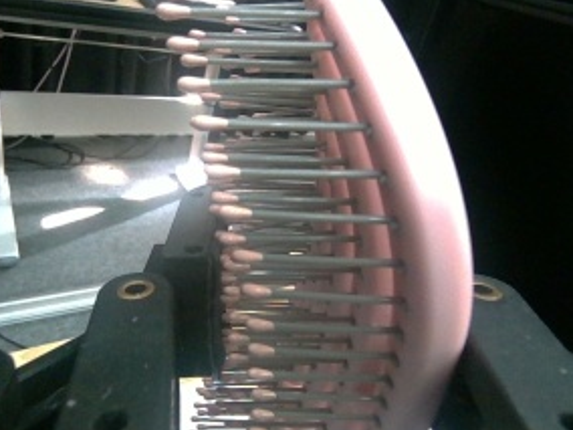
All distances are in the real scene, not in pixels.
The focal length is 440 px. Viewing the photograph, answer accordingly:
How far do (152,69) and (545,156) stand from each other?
143.2cm

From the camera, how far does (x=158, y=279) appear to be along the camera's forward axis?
7.6 cm

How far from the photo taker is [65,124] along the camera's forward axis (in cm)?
146.1

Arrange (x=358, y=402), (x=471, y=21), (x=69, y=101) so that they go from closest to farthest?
(x=358, y=402) < (x=471, y=21) < (x=69, y=101)

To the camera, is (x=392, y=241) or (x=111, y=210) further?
(x=111, y=210)

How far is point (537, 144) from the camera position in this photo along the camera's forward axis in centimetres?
113.7

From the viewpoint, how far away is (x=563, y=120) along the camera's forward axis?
1.083m

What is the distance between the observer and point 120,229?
59.79 inches

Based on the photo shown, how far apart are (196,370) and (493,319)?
55mm

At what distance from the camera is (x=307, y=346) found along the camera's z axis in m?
0.076

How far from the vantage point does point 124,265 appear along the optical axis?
137.5cm

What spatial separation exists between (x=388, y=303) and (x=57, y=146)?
6.877 ft

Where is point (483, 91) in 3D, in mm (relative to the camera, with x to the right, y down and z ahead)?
(530, -335, 1238)

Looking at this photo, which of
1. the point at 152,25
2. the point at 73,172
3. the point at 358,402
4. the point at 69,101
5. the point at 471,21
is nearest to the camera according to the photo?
the point at 358,402

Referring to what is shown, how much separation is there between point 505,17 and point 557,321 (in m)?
0.773

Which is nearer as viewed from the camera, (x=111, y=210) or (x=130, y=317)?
(x=130, y=317)

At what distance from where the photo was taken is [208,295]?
0.082 m

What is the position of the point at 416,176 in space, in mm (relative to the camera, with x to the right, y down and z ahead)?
(17, -5, 61)

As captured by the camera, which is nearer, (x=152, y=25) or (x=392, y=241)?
(x=392, y=241)

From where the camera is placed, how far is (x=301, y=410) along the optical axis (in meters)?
0.081

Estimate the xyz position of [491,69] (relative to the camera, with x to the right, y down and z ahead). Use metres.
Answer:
(0.542, -0.388, 1.216)

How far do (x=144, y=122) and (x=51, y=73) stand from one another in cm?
40.1

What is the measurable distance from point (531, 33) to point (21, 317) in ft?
4.898
